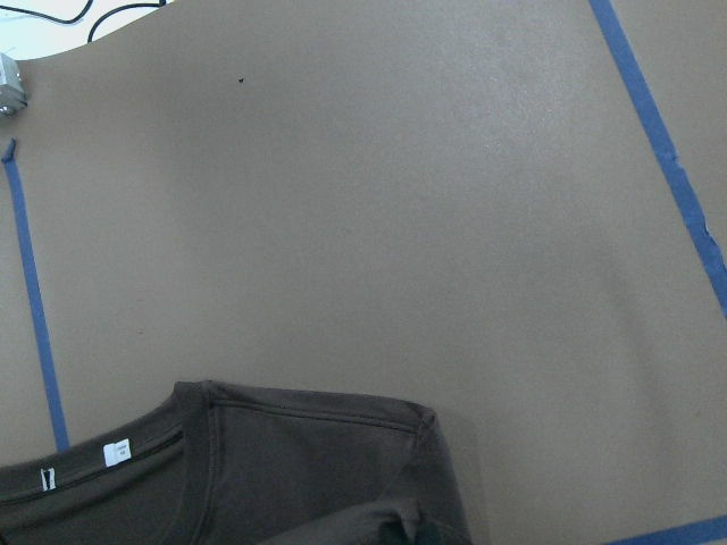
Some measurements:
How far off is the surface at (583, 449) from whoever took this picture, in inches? 10.6 inches
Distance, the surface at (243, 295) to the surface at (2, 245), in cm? 19.3 centimetres
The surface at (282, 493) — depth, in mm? 300 millimetres
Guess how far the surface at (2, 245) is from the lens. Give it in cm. 37.4 centimetres
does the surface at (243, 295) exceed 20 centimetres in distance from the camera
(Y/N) Y
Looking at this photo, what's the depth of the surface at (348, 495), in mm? 291 millimetres
